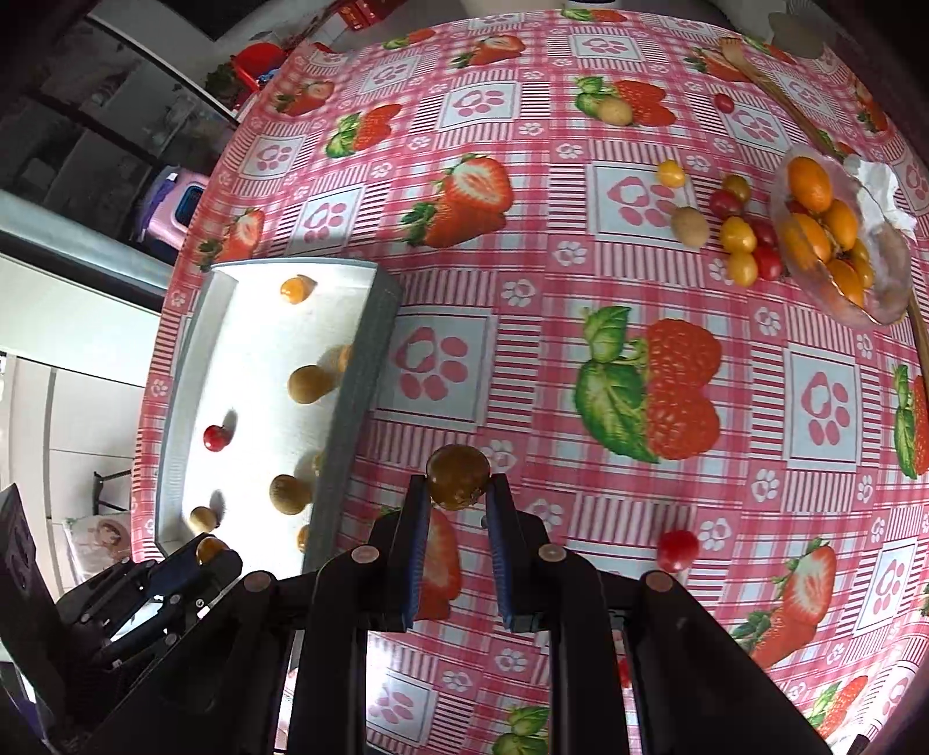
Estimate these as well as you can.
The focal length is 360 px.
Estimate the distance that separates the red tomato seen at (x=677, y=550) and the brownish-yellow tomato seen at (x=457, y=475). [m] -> 0.119 m.
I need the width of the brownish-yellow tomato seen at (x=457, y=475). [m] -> 0.022 m.
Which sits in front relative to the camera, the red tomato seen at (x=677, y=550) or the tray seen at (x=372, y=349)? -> The red tomato.
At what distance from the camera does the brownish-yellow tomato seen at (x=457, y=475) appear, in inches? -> 4.6 in.
